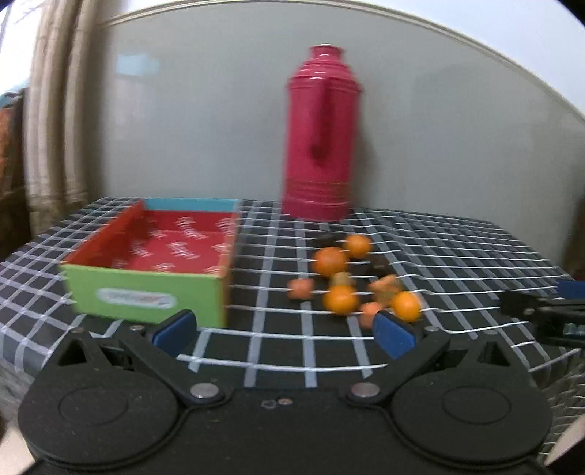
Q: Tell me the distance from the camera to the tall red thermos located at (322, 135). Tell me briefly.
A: Looks like 44.0 centimeters.
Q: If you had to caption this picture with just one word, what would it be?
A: Tabletop
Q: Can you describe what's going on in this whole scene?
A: A black gripper reaches in from the bottom of the view over a dark table with thin pale lines across it. On the table are an open bin with a red inside and green front, a tall red jug-like container, and a loose group of small round items in orange, brownish and dark colors. A plain gray wall or panel stands behind them.
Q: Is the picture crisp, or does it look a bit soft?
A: A bit soft and blurry
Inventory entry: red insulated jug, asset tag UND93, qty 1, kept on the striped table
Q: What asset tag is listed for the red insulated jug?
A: UND93
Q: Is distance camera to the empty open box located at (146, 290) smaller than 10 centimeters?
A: no
